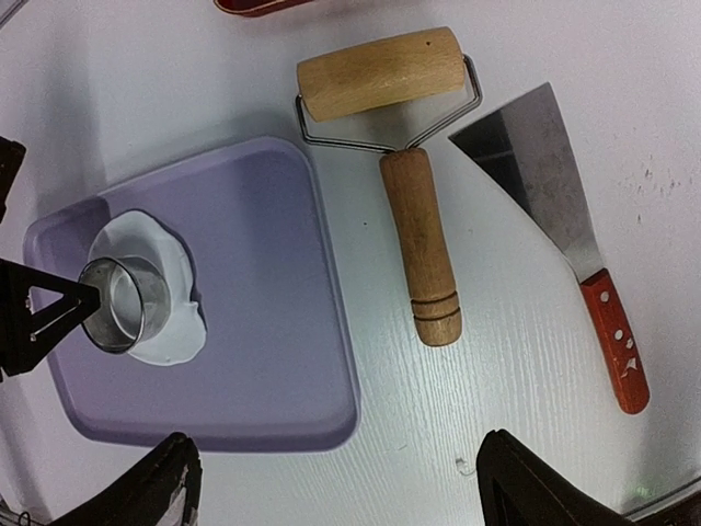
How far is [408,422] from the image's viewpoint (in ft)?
0.814

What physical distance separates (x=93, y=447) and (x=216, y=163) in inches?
12.71

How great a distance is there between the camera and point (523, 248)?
0.223 meters

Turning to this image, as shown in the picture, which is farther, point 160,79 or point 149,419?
point 149,419

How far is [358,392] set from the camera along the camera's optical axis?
0.249 metres

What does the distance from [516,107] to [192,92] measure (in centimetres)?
22.8

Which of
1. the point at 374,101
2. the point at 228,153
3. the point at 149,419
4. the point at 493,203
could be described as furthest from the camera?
the point at 149,419

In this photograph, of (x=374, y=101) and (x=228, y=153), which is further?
(x=228, y=153)

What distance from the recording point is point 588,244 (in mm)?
212

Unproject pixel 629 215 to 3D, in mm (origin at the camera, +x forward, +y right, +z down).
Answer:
(207, 197, -33)

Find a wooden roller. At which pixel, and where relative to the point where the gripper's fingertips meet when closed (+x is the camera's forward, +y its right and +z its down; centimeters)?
(416, 219), offset (10.9, 3.8, -7.5)

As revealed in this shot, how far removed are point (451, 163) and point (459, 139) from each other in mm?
17

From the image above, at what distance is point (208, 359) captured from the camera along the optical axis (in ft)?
0.871

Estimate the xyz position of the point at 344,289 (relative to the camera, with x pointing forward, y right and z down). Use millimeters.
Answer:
(244, 1, 17)

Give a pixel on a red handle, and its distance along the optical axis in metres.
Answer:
(616, 342), 0.204 metres

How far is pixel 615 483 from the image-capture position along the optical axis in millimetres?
227

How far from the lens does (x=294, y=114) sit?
236mm

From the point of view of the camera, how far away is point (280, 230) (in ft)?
0.802

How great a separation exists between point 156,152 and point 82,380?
0.753 ft
